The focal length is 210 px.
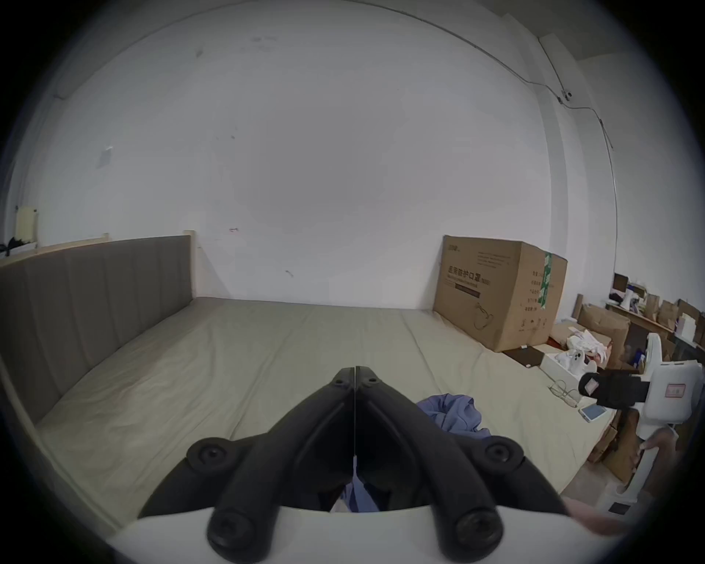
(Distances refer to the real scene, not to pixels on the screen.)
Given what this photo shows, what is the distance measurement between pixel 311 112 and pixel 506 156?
1.489 m

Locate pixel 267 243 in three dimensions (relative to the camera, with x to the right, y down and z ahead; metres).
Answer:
(-0.467, -0.218, 1.071)

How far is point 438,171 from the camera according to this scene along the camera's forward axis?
113.8 cm

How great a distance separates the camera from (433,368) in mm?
636

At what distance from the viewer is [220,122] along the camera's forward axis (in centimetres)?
84.3

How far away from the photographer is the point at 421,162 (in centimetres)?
110.9

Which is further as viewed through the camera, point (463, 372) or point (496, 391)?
point (463, 372)

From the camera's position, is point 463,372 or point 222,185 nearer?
point 463,372

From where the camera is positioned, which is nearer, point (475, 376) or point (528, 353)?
point (475, 376)

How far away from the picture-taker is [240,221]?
1.017 m

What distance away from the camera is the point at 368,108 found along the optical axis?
0.982 meters

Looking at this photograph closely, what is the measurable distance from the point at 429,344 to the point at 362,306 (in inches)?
20.51

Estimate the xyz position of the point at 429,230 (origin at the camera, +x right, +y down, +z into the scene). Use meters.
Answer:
(0.479, -0.325, 1.217)

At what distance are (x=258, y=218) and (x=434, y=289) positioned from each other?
115.9cm

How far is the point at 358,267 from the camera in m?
1.190

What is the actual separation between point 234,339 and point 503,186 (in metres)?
1.949

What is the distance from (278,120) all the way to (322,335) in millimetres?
1193

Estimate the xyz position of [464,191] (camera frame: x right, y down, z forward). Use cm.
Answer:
(75.2, -61.8, 119.4)

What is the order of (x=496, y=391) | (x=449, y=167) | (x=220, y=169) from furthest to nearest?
(x=449, y=167)
(x=220, y=169)
(x=496, y=391)

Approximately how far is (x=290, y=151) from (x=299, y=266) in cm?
66.0

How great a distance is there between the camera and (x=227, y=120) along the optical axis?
2.787 feet

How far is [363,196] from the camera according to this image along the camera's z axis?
110.7cm

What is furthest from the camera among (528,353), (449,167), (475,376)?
(449,167)
